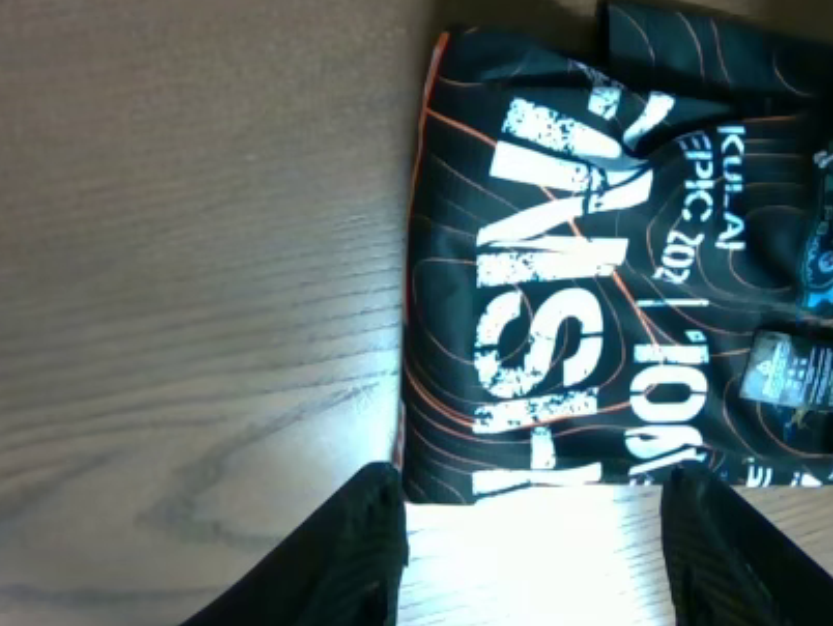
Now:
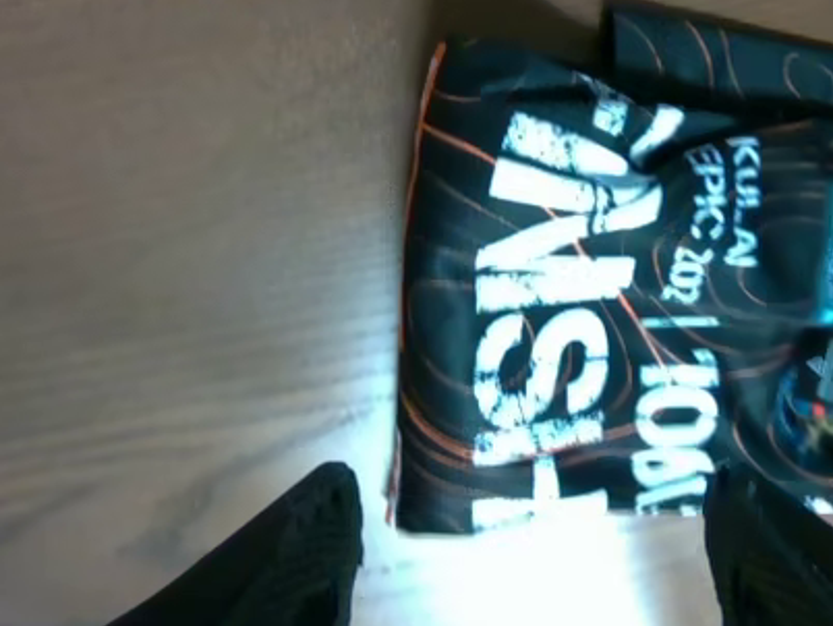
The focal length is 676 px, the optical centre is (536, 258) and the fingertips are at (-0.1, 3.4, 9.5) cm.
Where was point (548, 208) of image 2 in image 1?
[545, 187]
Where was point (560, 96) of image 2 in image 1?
[557, 82]
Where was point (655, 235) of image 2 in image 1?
[648, 215]
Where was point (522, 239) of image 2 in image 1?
[521, 218]
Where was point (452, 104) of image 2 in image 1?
[455, 89]
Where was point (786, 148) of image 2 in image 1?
[771, 137]
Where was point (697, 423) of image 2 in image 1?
[687, 399]
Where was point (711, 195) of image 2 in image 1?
[701, 180]
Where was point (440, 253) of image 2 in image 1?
[443, 232]
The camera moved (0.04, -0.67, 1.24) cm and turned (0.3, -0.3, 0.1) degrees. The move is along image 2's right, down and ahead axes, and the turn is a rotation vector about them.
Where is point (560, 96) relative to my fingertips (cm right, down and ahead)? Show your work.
In image 1: (557, 82)
Lens distortion: small
With the camera's turn undone = (557, 82) rotated by (-0.3, 0.3, -0.1) degrees = (560, 86)
Disparity in y = 86 − 96 = -10 px
Pixels from centre = 86 − 258 = -172 px
Depth = (focal length × move down − pixels from centre × move ahead) / disparity = (676 × (-0.67) − (-172) × 1.24) / (-10) = (-452.92 − (-213.28)) / (-10) = -239.64 / (-10) = 24.0 cm
Right of the camera = (x − centre x) × depth / focal length = (560 − 536) × 24.0 / 676 = 0.9 cm
Down from the camera = (y − centre y) × depth / focal length = (96 − 258) × 24.0 / 676 = -5.8 cm
Offset = (right, down, depth) − fingertips = (0.9, -5.8, 24.0) − (-0.1, 3.4, 9.5) = (1.0, -9.2, 14.5) cm
Would the fingertips close on that exact spot? no
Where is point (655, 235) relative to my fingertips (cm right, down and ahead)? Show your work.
In image 1: (648, 215)
Lens distortion: small
With the camera's turn undone = (648, 215) rotated by (-0.3, 0.3, -0.1) degrees = (652, 218)
Disparity in y = 218 − 235 = -17 px
Pixels from centre = 218 − 258 = -40 px
Depth = (focal length × move down − pixels from centre × move ahead) / disparity = (676 × (-0.67) − (-40) × 1.24) / (-17) = (-452.92 − (-49.6)) / (-17) = -403.32 / (-17) = 23.7 cm
Right of the camera = (x − centre x) × depth / focal length = (655 − 536) × 23.7 / 676 = 4.2 cm
Down from the camera = (y − centre y) × depth / focal length = (235 − 258) × 23.7 / 676 = -0.8 cm
Offset = (right, down, depth) − fingertips = (4.2, -0.8, 23.7) − (-0.1, 3.4, 9.5) = (4.3, -4.2, 14.2) cm
Would the fingertips close on that exact spot? no
